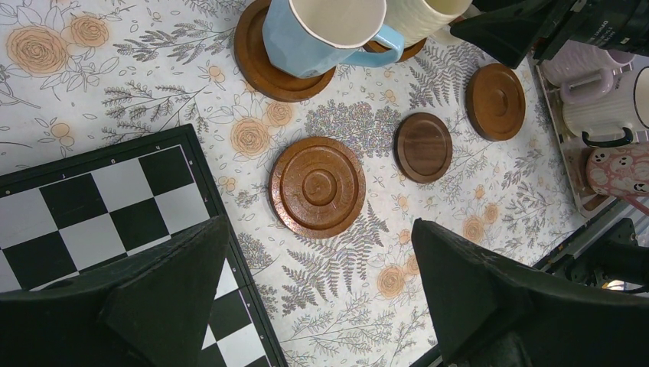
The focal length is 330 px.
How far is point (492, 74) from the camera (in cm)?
45.7
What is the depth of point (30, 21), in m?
0.263
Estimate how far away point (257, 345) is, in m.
0.316
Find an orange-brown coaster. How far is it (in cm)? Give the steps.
Location: (316, 187)
Endpoints: (283, 152), (352, 222)
Size in pixels = √((352 - 283)² + (222 - 152)²) = 98 px
Real size ≈ 10.8 cm
Distance from the camera = focal length · real size / size in pixels = 330 · 10.8 / 98 = 36.4 cm
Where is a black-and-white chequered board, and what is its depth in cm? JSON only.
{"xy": [93, 206], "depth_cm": 26.3}
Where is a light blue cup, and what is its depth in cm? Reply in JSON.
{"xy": [311, 51], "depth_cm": 25.7}
